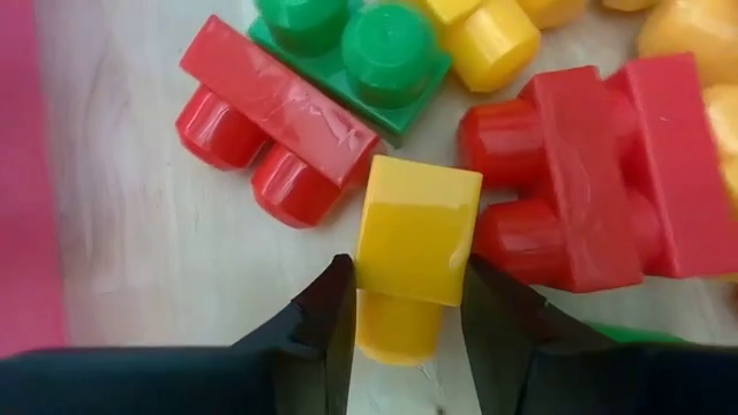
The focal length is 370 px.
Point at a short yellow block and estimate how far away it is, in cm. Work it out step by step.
Location: (421, 205)
Edge pixels: (393, 363), (428, 165)
Size in pixels = √((428 - 393)² + (363 - 165)²) = 201 px
Physical size ≈ 5.4 cm
Depth = focal length × physical size / size in pixels = 370 × 5.4 / 201 = 9.9 cm
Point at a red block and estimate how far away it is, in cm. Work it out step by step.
Location: (255, 104)
Edge pixels: (202, 84), (345, 189)
Size in pixels = √((345 - 202)² + (189 - 84)²) = 177 px
Physical size ≈ 5.2 cm
Depth = focal length × physical size / size in pixels = 370 × 5.2 / 177 = 10.9 cm
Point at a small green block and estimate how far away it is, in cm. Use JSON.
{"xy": [362, 50], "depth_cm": 10.1}
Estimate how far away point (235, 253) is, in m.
0.133
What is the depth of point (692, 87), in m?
0.101
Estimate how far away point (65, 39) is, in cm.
14.4
